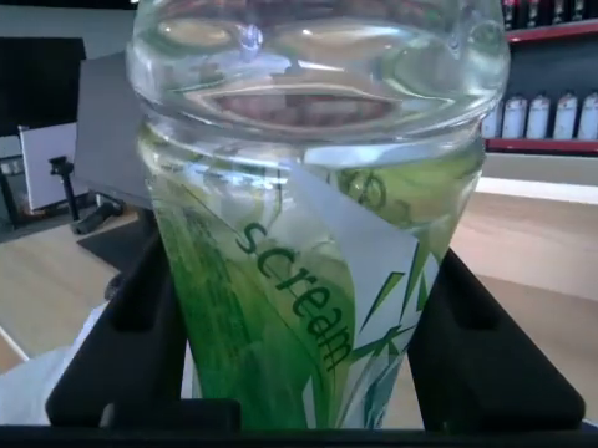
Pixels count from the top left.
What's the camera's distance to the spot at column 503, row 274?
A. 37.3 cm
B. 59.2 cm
B
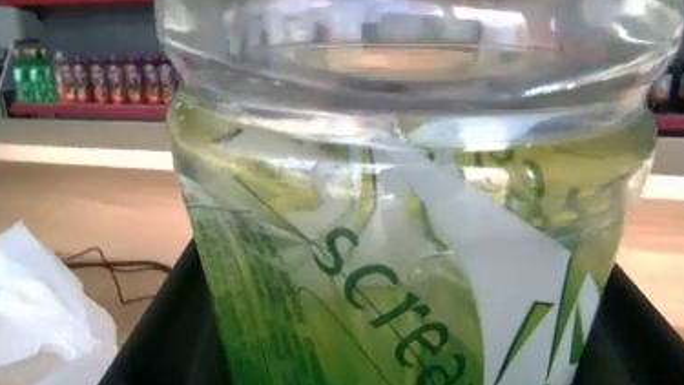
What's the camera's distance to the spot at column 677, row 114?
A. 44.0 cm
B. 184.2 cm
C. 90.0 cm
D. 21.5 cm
B
